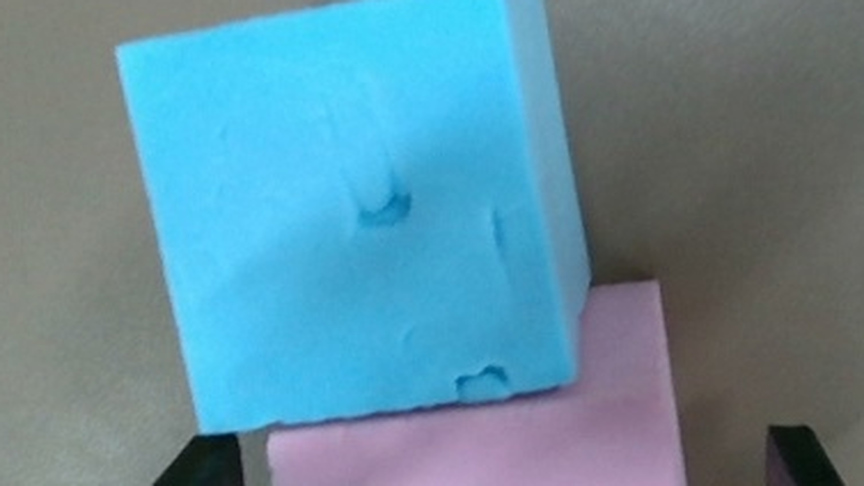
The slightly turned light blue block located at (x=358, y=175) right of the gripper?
no
